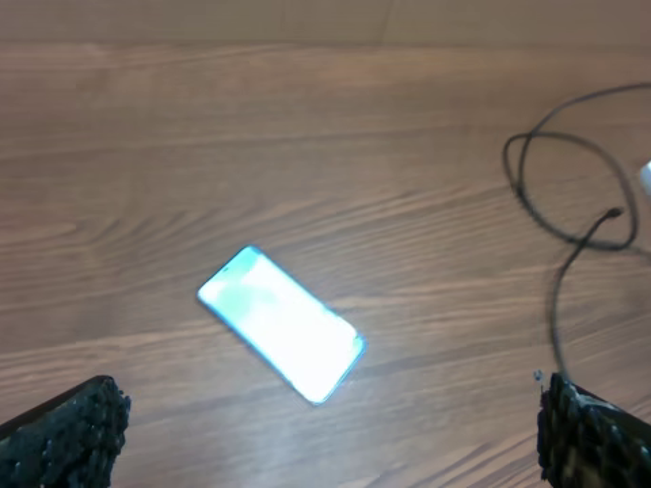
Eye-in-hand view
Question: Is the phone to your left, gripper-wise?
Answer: Yes

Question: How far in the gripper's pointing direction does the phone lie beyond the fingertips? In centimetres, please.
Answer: 26.9

